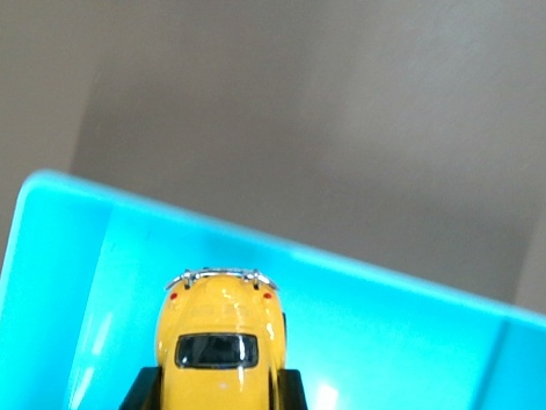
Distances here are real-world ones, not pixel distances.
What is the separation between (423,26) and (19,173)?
313 millimetres

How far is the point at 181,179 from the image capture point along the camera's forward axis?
32.8cm

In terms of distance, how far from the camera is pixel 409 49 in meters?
0.321

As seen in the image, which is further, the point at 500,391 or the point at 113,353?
the point at 113,353

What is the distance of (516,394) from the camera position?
0.286 meters

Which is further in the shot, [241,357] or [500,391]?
[500,391]

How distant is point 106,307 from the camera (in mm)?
331

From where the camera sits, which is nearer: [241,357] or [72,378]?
[241,357]

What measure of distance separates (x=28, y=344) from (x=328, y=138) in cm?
23.9

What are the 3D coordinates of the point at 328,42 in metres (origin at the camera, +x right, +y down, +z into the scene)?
(0.039, -0.114, 0.323)

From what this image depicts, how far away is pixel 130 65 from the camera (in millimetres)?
330

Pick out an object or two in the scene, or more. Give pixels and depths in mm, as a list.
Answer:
- turquoise bin [53, 288]: 279 mm
- yellow beetle car [217, 393]: 134 mm

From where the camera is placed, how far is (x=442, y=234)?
0.320 m

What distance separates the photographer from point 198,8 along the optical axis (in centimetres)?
32.7

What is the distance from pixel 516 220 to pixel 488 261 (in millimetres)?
34

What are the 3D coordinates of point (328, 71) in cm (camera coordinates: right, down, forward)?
(3.9, -9.3, 32.3)

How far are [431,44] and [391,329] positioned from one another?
0.201 meters

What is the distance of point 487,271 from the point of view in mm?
319
